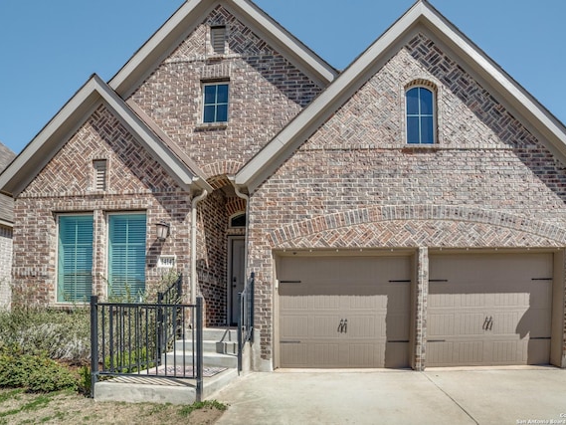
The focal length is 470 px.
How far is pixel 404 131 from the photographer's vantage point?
8.94 metres

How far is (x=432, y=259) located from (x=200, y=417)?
5.20 metres

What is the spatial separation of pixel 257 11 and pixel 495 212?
7.04m

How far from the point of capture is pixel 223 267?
11220 mm

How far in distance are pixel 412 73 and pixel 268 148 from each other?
3.17 meters

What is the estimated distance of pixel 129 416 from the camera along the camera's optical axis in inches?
230

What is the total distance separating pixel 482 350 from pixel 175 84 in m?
8.87

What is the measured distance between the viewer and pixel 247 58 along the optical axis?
1120 centimetres

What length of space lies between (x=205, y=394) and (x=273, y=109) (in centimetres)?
678

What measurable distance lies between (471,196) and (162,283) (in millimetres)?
6049

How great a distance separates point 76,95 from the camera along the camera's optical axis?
9.46 metres

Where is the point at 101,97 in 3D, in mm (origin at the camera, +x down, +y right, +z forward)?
(-2344, -3678, 9519)

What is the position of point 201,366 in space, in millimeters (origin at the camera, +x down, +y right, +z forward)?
(2053, -1086, 6239)

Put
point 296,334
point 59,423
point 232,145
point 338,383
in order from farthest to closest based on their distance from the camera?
point 232,145, point 296,334, point 338,383, point 59,423

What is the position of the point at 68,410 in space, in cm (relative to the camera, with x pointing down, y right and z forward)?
(257, -280, 610)

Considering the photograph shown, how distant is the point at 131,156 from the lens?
31.3 feet

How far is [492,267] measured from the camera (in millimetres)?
8871

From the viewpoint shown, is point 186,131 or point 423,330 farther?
point 186,131

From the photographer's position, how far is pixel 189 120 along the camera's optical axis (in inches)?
437

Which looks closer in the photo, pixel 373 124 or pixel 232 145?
pixel 373 124

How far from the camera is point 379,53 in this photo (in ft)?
28.9

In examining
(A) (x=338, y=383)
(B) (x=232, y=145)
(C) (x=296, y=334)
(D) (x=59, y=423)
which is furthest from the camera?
(B) (x=232, y=145)

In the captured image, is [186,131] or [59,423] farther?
[186,131]
